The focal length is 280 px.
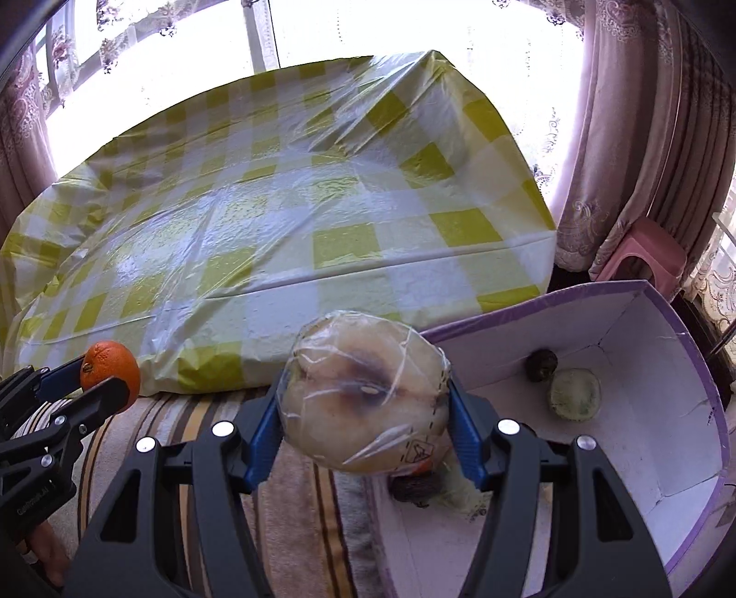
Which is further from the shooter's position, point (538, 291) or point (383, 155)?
point (383, 155)

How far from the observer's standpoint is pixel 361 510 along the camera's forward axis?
137 mm

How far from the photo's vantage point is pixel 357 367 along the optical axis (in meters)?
0.096

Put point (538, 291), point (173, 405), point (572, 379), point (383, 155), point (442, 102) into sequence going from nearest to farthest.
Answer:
point (173, 405)
point (538, 291)
point (572, 379)
point (442, 102)
point (383, 155)

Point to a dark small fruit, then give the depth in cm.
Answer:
[542, 365], 23.5 cm

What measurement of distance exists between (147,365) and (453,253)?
269mm

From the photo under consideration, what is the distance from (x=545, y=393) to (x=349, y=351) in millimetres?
250

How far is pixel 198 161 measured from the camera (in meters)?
0.456

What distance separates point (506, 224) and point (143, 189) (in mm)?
689

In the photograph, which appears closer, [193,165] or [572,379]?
[572,379]

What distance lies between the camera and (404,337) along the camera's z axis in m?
0.107

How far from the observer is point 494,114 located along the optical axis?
0.792 feet

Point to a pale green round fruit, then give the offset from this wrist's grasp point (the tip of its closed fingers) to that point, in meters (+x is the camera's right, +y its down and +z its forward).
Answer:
(575,394), offset (0.197, 0.051, 0.077)

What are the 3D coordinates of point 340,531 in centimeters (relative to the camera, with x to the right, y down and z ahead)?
(-1.5, 12.8, 12.1)

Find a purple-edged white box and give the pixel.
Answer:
(644, 437)

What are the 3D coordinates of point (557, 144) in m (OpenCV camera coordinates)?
(0.659, -0.550, 0.705)

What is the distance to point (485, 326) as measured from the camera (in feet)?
0.600

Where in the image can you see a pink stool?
(644,258)

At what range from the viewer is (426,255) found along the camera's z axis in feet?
0.746

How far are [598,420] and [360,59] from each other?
749mm

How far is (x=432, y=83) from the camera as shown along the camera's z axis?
274mm
